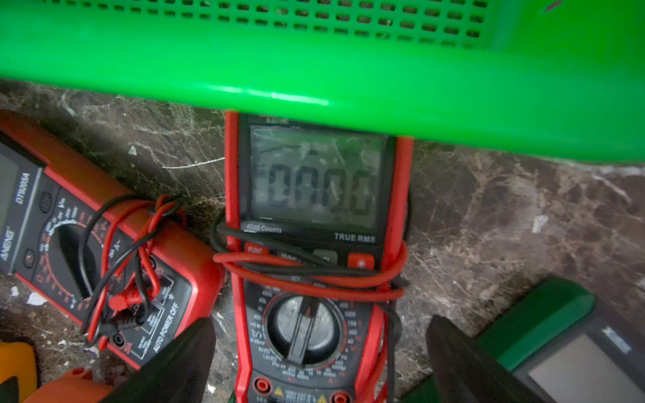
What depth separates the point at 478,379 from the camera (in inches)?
2.62

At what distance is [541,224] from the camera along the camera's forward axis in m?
0.133

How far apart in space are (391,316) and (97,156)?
22.1cm

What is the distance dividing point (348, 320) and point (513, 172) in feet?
0.404

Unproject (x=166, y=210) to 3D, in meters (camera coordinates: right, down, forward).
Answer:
(-0.090, 0.005, 0.132)

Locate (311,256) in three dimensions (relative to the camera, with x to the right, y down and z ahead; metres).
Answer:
(-0.003, 0.020, 0.092)

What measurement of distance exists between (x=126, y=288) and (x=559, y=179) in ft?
0.833

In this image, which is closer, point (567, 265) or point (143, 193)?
point (567, 265)

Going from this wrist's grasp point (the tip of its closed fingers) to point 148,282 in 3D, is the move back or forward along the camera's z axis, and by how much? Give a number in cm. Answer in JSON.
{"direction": "forward", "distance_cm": 3.2}

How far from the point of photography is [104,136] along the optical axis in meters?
0.163

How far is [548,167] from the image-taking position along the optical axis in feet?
0.420

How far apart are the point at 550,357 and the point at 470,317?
37mm

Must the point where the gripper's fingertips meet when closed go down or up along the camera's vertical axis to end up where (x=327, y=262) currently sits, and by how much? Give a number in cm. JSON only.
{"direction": "up", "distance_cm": 2.8}

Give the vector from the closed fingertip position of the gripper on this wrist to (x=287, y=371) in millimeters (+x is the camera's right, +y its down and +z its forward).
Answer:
(-16, 26, 14)

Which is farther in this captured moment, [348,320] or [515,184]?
[515,184]

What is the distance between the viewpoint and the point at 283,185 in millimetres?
94

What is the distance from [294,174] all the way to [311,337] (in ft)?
0.230

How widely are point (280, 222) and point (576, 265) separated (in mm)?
176

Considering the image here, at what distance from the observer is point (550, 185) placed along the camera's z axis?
12.9 cm

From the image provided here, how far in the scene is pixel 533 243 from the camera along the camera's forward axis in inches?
5.33

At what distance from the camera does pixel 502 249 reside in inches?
5.43

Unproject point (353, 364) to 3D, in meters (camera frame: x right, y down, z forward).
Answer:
(0.016, 0.070, 0.105)

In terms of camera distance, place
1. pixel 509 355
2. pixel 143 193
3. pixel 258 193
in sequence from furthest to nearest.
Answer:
pixel 143 193 → pixel 509 355 → pixel 258 193

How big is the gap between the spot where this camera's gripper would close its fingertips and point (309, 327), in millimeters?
9

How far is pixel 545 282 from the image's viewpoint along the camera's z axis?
0.133m

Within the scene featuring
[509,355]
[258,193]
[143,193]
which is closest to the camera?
[258,193]
